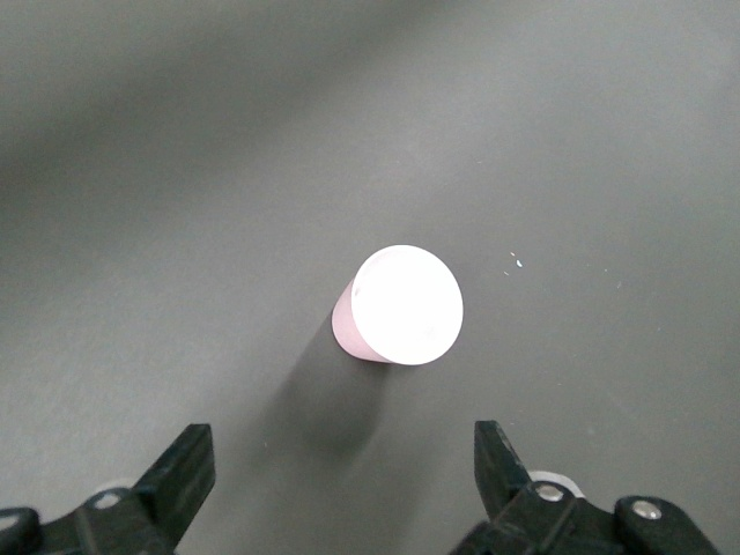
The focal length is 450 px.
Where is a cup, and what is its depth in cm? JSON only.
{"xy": [399, 310], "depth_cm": 28.2}
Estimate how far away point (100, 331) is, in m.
0.285
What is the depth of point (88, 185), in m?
0.303
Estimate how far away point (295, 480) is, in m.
0.305
